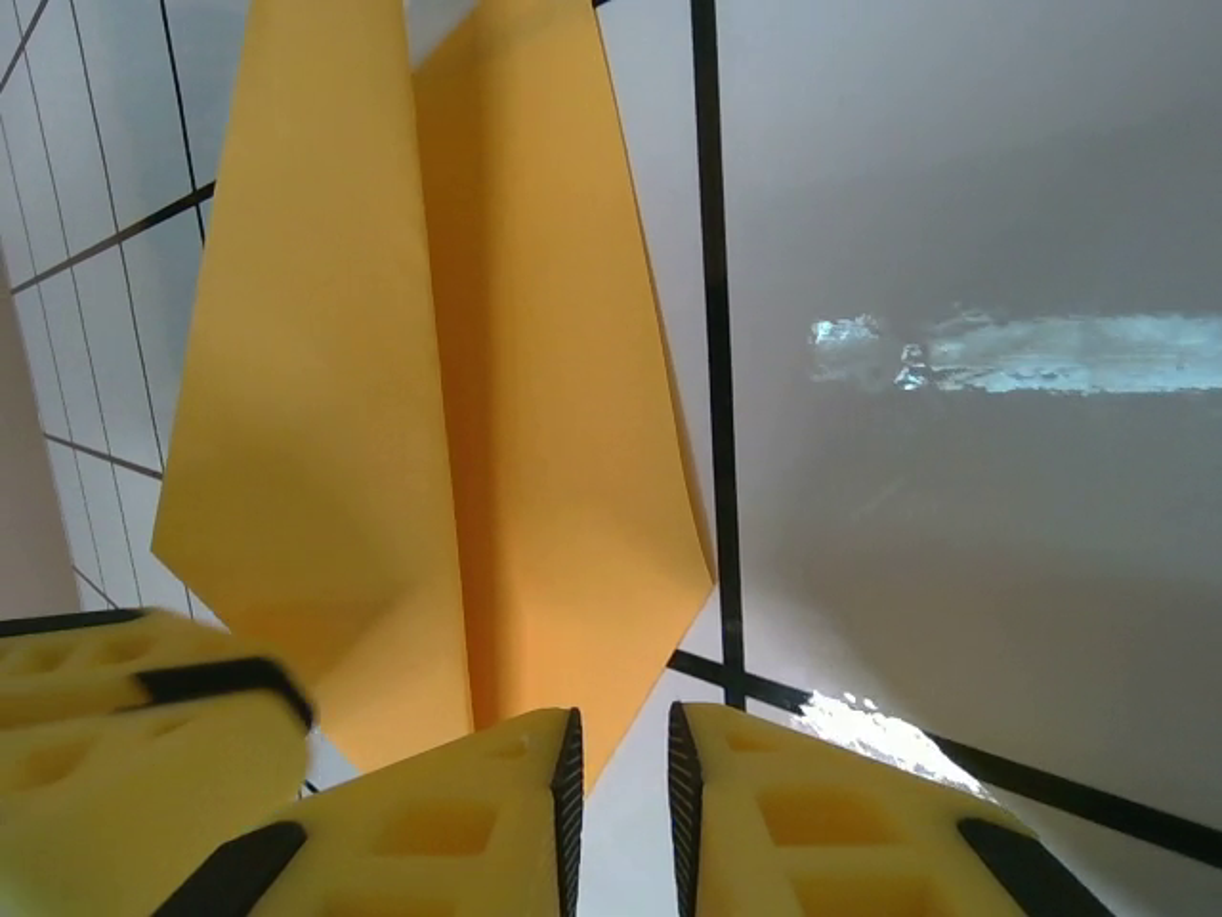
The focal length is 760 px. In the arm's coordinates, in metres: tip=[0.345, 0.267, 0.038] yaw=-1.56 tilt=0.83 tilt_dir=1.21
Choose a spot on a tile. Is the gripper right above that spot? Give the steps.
Tile: pixel (121, 29)
Spot straight below the gripper: (749, 676)
Offset right in the picture ≈ -0.250 m
Offset up in the picture ≈ 0.152 m
Picture right, in the arm's axes = (cos(yaw), sin(yaw)) = (cos(-1.56), sin(-1.56)) = (0.011, -1.000)
Picture up, in the arm's axes = (-sin(yaw), cos(yaw)) = (1.000, 0.011)
Move = offset right * picture right + offset up * picture up = -0.250 * (0.011, -1.000) + 0.152 * (1.000, 0.011) = (0.149, 0.252) m
Target = tip + move = (0.345, 0.267) + (0.149, 0.252) = (0.494, 0.519) m
Length of the move = sqrt(0.149^2 + 0.252^2) = 0.293 m
Lined up (within 0.02 m)? 0.293 >= 0.02, so no
